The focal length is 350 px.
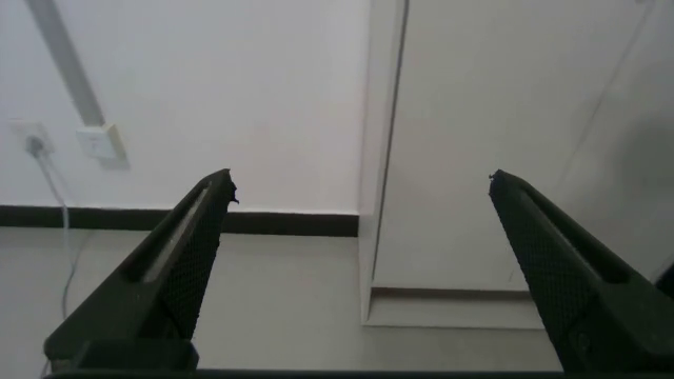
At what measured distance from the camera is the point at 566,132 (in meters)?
0.371

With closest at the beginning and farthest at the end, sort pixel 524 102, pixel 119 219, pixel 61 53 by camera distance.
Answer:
pixel 524 102 → pixel 61 53 → pixel 119 219

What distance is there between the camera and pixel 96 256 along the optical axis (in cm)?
69.8

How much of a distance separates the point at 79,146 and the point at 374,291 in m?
0.607

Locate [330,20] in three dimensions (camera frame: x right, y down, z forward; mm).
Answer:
(-4, -261, 519)

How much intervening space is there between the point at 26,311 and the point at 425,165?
0.734 m

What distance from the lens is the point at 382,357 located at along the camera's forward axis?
1.857ft

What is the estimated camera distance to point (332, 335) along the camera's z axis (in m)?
0.591

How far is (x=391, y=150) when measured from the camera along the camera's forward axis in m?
0.381

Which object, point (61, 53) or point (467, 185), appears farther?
point (61, 53)

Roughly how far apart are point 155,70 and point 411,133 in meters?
0.442

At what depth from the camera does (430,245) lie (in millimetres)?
475

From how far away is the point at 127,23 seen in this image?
52.2 cm

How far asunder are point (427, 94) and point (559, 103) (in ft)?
0.465

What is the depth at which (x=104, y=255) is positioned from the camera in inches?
27.60

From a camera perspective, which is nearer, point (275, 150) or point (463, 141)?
point (463, 141)

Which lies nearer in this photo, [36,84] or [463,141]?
[463,141]

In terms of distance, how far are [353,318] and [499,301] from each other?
269 mm

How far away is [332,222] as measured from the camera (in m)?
0.730

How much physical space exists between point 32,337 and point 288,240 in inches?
18.28

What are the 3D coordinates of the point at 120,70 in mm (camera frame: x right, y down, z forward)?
(-348, -202, 561)

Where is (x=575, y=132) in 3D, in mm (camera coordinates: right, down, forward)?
(266, -67, 371)

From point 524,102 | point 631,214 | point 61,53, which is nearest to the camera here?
point 524,102
